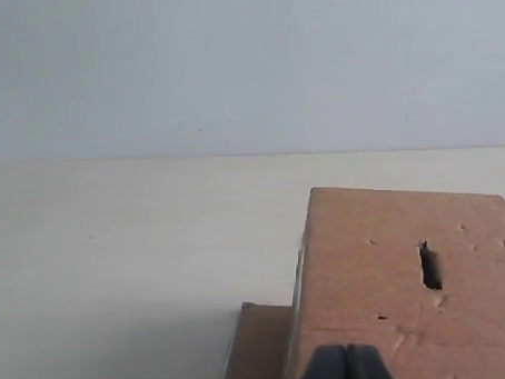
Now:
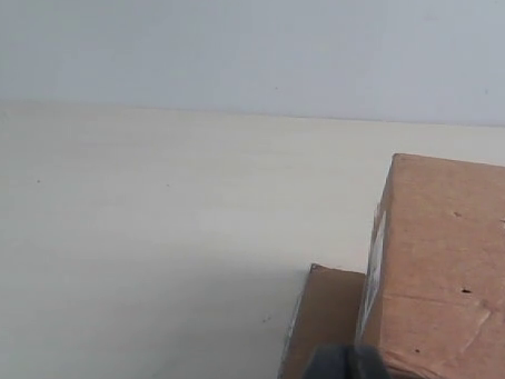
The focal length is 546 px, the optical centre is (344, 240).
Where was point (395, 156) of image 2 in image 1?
[312, 190]
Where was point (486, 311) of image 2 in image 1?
[401, 335]
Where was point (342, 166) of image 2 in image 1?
[270, 201]
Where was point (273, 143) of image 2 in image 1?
[199, 184]
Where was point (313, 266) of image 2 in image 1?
[244, 304]
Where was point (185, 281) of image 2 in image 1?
[111, 335]
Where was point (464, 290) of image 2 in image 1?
[379, 317]
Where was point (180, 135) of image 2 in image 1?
[102, 183]
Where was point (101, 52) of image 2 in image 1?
[13, 107]
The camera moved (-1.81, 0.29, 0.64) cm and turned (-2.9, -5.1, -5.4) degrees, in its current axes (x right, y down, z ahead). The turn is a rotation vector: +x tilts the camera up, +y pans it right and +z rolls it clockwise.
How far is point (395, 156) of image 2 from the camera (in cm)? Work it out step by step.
Match in image 1: (312, 190)
Lens distortion: small
Without the rotation = (312, 190) rotated by (2.9, 5.1, 5.4) degrees = (367, 162)
Disparity in x = 367 - 395 = -28 px
Pixels from centre = 367 - 344 = 23 px
Depth = (focal length * move right - pixels from centre * move ahead) / disparity = (546 * (-1.81) - 23 * 0.64) / (-28) = (-988.26 - 14.72) / (-28) = -1002.98 / (-28) = 35.8 cm
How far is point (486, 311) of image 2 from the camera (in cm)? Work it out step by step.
Match in image 1: (401, 335)
Lens distortion: small
Without the rotation = (401, 335) rotated by (2.9, 5.1, 5.4) degrees = (442, 315)
Disparity in x = 442 - 486 = -44 px
Pixels from centre = 442 - 344 = 98 px
Depth = (focal length * move right - pixels from centre * move ahead) / disparity = (546 * (-1.81) - 98 * 0.64) / (-44) = (-988.26 - 62.72) / (-44) = -1050.98 / (-44) = 23.9 cm
